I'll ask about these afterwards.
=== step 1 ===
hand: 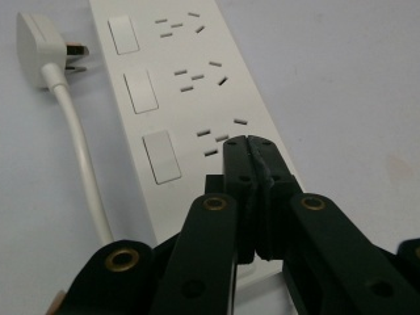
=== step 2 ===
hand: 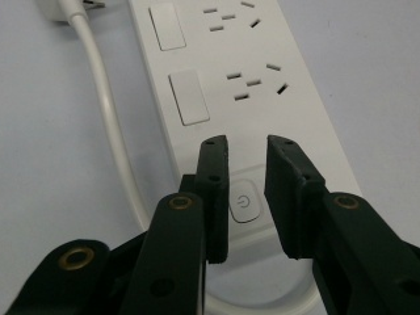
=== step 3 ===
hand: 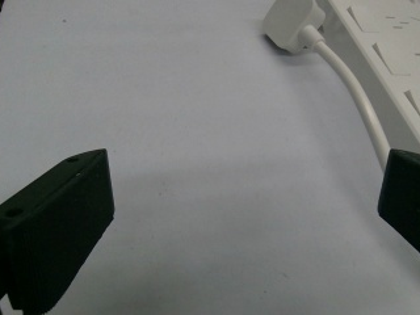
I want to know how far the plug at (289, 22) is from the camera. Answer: Maybe 19.3 cm.
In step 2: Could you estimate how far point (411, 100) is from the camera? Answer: The depth is 18.4 cm.
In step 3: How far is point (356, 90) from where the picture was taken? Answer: Close to 15.1 cm.
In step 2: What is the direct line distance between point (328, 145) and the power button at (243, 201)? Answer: 5.4 cm or so.
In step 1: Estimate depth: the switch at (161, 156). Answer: Somewhere near 15.6 cm.
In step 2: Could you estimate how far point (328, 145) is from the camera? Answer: 14.2 cm from the camera.
